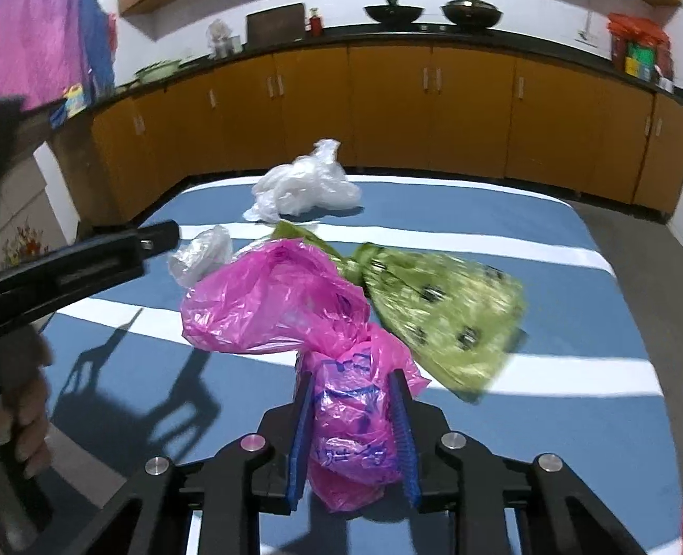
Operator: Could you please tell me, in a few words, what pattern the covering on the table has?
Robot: Blue and white stripes
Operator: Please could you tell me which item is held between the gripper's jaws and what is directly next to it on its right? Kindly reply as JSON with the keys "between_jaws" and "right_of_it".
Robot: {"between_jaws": "pink plastic bag", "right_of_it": "green plastic bag"}
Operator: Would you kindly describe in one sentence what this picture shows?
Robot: A black gripper holds a crumpled pink plastic bag over a blue and white striped surface with green and white plastic bags on it, in a room with brown cabinets along the back wall.
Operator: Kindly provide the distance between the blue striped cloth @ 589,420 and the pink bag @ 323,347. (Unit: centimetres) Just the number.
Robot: 15.7
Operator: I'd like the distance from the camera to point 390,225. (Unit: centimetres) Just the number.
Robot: 30.0
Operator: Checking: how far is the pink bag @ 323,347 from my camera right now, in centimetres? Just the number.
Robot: 11.4
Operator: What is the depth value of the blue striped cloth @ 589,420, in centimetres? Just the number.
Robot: 12.8
